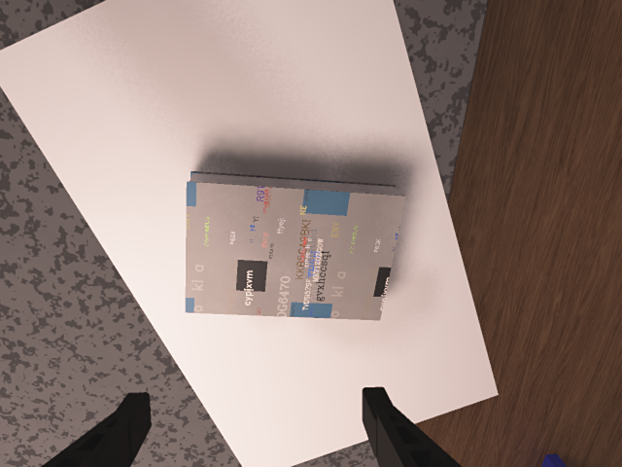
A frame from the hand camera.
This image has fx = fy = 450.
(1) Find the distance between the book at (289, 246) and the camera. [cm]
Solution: 43.2 centimetres
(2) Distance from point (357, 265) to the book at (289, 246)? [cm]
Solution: 7.1 centimetres
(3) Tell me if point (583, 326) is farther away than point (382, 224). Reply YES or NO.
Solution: YES
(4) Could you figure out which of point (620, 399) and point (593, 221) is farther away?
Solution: point (620, 399)
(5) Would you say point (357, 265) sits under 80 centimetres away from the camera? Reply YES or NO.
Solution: YES
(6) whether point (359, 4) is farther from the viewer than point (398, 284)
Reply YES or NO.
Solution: NO
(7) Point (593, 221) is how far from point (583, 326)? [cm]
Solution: 37.7 centimetres
